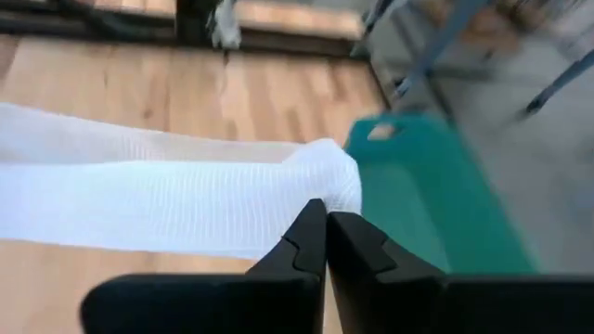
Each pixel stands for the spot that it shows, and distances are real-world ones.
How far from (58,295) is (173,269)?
4.52 inches

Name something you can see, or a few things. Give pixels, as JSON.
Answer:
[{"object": "strip", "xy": [139, 200]}]

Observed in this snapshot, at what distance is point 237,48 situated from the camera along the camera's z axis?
1.871ft

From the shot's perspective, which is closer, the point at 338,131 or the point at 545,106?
the point at 338,131

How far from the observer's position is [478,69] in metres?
2.205

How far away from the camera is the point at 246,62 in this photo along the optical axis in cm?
57.6

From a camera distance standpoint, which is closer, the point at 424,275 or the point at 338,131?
the point at 424,275

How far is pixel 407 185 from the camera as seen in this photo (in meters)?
0.516

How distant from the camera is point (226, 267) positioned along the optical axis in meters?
0.377

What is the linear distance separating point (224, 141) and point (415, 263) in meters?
0.429

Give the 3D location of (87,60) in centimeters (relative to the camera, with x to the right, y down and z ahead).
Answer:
(-33.7, -16.8, 48.2)

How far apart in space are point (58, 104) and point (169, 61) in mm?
181

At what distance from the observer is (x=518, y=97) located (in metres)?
2.162

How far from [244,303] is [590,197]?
2529 mm

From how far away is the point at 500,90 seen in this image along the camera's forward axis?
7.050 ft

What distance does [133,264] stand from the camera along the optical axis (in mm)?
351

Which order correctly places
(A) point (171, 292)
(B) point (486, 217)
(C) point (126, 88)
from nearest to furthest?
(A) point (171, 292)
(B) point (486, 217)
(C) point (126, 88)

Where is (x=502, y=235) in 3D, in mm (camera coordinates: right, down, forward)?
(269, 92, 388)
